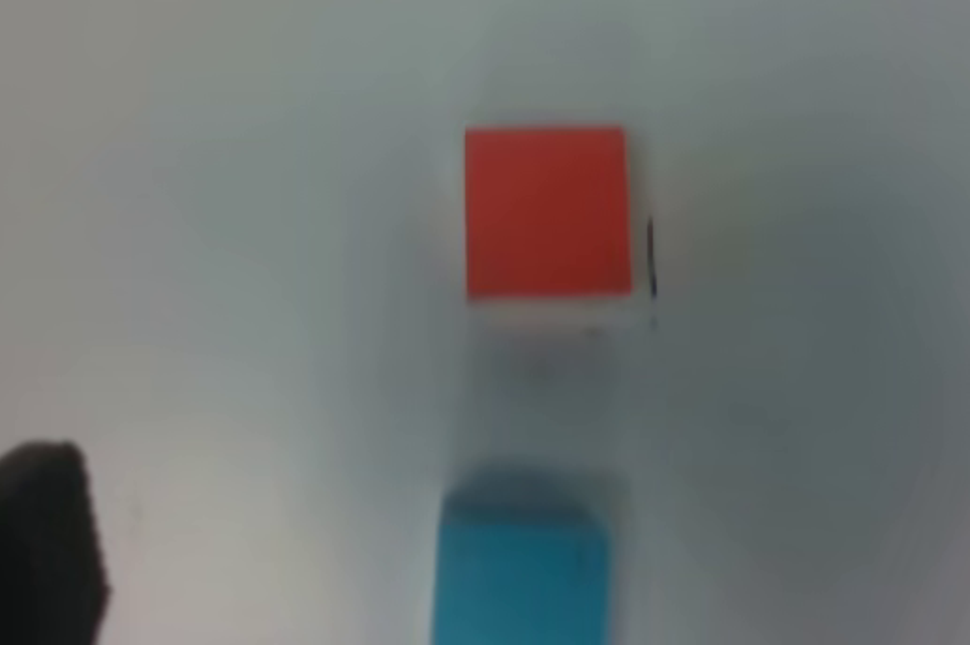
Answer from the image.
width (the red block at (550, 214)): 39 mm
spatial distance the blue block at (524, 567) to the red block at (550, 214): 81 mm
